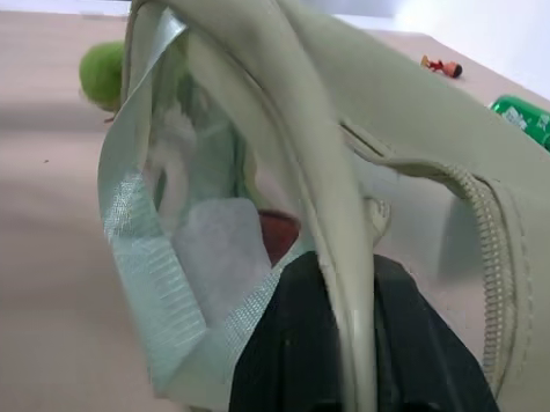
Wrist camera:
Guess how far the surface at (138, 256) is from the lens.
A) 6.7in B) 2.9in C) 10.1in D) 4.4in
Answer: A
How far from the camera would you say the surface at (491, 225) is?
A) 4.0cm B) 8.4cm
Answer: B
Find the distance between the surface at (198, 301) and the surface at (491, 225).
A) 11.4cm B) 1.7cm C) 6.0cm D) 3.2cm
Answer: A
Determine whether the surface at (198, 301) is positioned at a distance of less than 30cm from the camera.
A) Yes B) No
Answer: A
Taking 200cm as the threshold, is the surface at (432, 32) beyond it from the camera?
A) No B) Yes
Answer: A
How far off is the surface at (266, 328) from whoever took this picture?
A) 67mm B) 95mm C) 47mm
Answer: A
